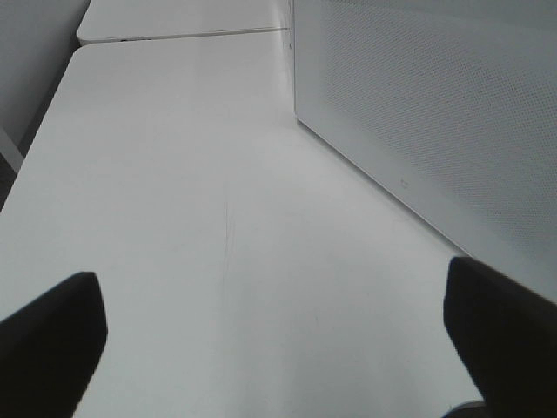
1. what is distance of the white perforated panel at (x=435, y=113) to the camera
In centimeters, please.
35.6
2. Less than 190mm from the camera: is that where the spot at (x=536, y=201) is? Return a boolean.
False
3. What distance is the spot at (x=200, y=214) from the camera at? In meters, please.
0.472
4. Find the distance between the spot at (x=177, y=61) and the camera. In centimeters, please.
66.9
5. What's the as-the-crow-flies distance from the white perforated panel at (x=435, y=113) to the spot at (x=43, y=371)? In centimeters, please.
33.5
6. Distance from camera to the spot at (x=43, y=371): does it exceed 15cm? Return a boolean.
False
